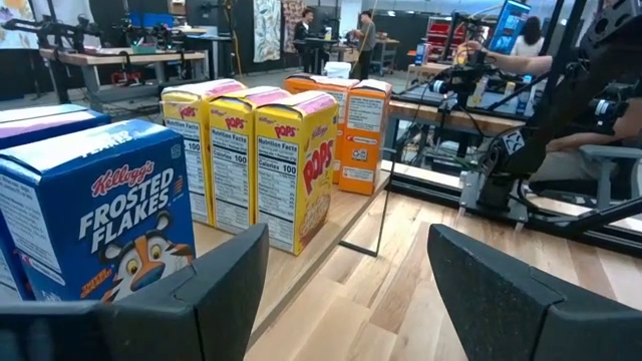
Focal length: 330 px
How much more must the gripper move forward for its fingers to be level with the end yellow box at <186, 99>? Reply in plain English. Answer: Close to 17.4 centimetres.
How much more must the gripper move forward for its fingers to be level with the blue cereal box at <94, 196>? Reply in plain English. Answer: Close to 3.4 centimetres.
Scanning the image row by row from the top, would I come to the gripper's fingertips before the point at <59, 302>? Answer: Yes.
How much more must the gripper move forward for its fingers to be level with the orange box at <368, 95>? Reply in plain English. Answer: Close to 26.2 centimetres.
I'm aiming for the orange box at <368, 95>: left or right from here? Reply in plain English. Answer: For the orange box at <368, 95>, it's right.
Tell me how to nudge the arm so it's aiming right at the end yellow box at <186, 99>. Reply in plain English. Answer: I'd say 12.2 centimetres to the left and 2.9 centimetres up.
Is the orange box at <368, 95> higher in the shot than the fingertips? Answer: Yes.
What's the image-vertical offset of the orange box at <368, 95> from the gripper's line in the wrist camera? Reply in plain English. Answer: Just 2.5 centimetres up.
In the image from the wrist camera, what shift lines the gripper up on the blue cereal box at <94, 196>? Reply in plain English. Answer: Jog 11.1 centimetres to the left and 0.2 centimetres up.
